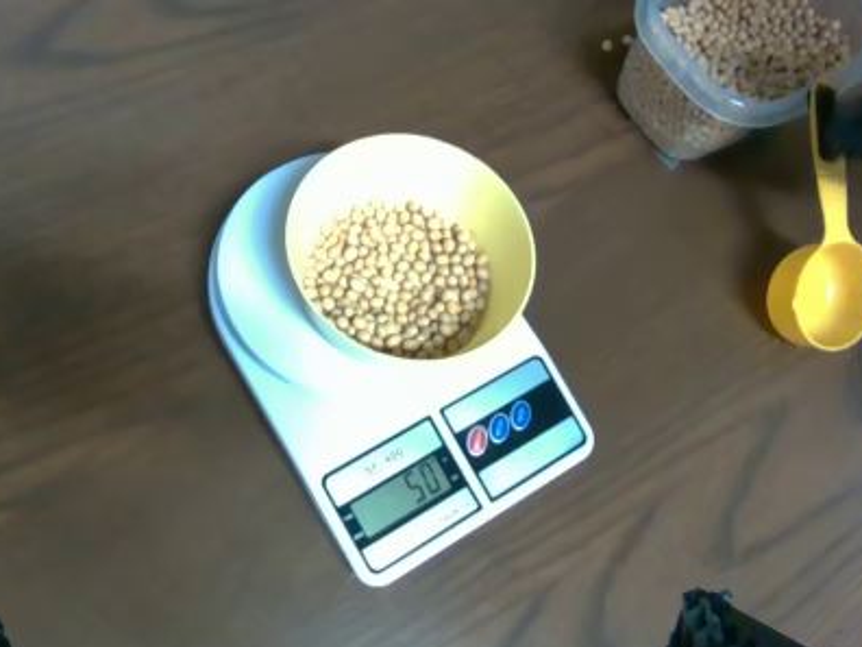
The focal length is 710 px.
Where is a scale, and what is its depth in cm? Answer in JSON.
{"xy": [427, 445], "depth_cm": 36.9}
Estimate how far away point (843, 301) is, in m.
0.429
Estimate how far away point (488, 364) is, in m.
0.384
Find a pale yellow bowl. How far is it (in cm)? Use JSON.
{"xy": [397, 166], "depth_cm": 36.1}
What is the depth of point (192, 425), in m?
0.375
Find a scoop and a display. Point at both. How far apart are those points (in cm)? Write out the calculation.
Scoop: at (823, 286), depth ≈ 42.8 cm
Display: at (416, 486), depth ≈ 36.3 cm
Gap across the image ≈ 28.0 cm
Depth gap = 42.8 - 36.3 = 6.5 cm
Distance = sqrt(gap across the image^2 + depth gap^2) = sqrt(28.0^2 + 6.5^2) = 28.7 cm
